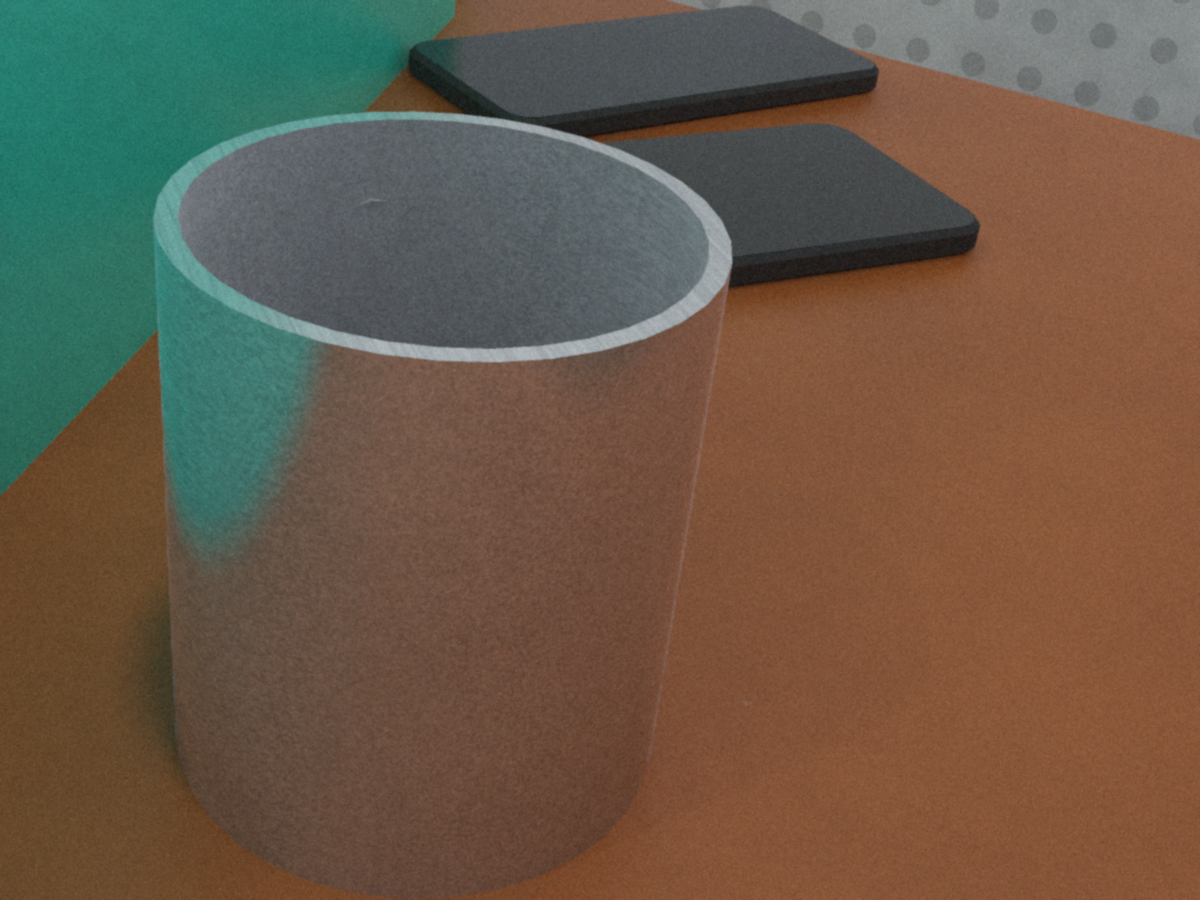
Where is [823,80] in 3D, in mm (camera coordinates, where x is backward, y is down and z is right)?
(-520, -117, 71)

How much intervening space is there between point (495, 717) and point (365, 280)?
0.253ft

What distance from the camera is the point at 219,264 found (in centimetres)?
23.2

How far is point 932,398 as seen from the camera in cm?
36.8

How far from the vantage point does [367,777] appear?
21.8cm

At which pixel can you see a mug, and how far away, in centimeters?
(427,498), 19.4 centimeters

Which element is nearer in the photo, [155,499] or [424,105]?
[155,499]

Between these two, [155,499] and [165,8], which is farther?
[165,8]

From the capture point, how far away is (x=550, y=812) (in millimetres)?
230

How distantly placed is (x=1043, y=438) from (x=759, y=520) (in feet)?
0.256

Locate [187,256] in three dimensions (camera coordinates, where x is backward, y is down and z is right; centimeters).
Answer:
(-19.9, -2.3, -5.0)

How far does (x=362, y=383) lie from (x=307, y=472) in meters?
0.015

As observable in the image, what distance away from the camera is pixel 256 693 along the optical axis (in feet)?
0.715

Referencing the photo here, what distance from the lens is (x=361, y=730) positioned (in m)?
0.214

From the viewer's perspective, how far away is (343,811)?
0.730 feet

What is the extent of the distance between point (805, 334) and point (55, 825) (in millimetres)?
214

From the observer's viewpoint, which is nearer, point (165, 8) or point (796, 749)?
point (796, 749)

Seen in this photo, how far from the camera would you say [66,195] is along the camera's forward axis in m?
0.302
